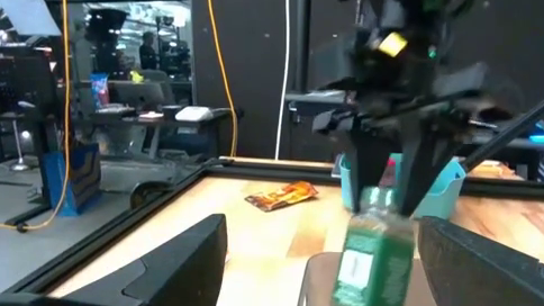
closer one (the surface at (380, 113), the surface at (23, 266)): The surface at (380, 113)
the surface at (82, 104) z-depth: 2.78 meters
the surface at (489, 296) z-depth: 0.07 meters
farther of the surface at (497, 39) and the surface at (174, 66): The surface at (174, 66)
the surface at (256, 12) z-depth: 2.61 meters
